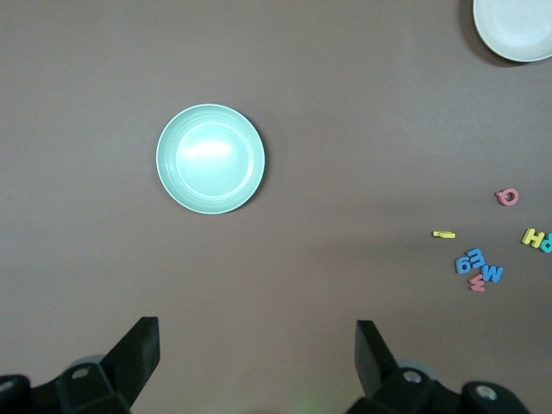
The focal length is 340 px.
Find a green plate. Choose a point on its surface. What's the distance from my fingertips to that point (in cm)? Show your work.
Where the fingertips would meet: at (257, 337), depth ~ 16.4 cm
Green plate: at (210, 147), depth ~ 62.7 cm
Forward = object depth - fingertip depth = 62.7 - 16.4 = 46.3 cm
Right of the fingertips ~ -11.9 cm
Down from the fingertips ~ -18.2 cm
Distance = sqrt(forward**2 + right**2 + down**2) = sqrt(46.3**2 + (-11.9)**2 + (-18.2)**2) = 51.2 cm
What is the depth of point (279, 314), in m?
0.675
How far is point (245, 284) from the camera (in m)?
0.668
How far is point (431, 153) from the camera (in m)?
0.626
